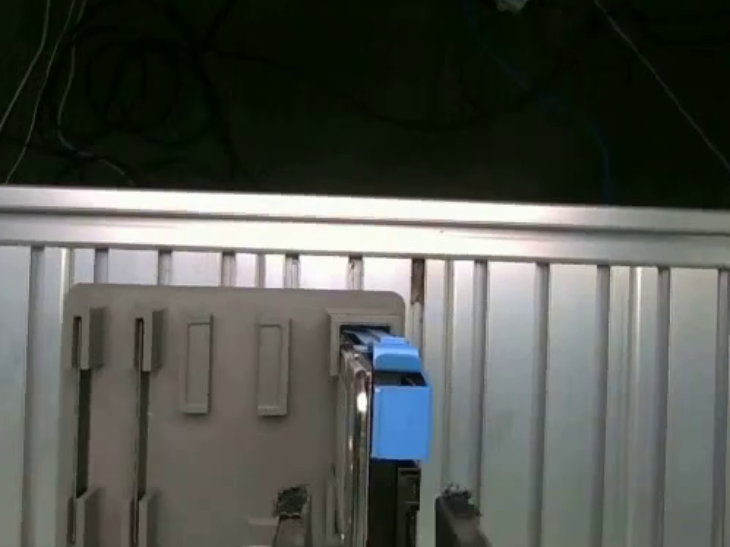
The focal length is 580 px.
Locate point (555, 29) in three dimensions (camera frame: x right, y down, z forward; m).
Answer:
(0.397, -0.509, 1.239)

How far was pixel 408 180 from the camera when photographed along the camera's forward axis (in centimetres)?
121.3

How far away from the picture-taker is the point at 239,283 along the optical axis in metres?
0.356

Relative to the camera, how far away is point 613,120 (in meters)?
1.253

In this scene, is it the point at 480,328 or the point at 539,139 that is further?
the point at 539,139

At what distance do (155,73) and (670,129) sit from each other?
42.84 inches

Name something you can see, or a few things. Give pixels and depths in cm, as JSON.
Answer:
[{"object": "disk", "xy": [379, 408], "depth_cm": 20.5}]

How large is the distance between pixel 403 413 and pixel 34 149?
1.214m

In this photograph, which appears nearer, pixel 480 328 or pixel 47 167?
pixel 480 328

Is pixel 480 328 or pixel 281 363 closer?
pixel 281 363

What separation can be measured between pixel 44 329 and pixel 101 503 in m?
0.112

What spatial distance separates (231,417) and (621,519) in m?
0.256

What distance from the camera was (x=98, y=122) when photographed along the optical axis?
45.81 inches

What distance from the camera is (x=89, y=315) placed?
1.054 feet

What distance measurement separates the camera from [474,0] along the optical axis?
1223mm

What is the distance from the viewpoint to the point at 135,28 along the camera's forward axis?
3.841 feet

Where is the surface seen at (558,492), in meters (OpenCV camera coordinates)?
(0.122, 0.139, 0.372)

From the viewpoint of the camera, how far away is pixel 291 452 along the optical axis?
34.7 cm
